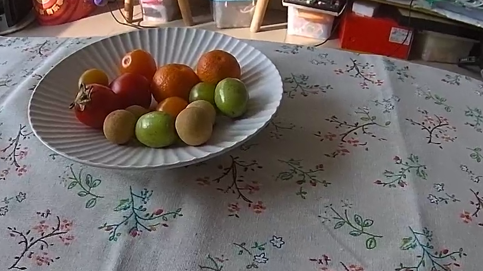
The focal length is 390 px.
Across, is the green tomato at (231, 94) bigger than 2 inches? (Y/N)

N.

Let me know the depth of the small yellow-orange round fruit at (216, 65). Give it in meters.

It's roughly 0.307 meters from the lens.

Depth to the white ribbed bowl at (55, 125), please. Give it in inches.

That's 10.9 inches.

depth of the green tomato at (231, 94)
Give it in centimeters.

Maybe 28.2 centimeters.

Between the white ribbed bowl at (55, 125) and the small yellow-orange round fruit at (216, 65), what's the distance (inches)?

roughly 5.4 inches

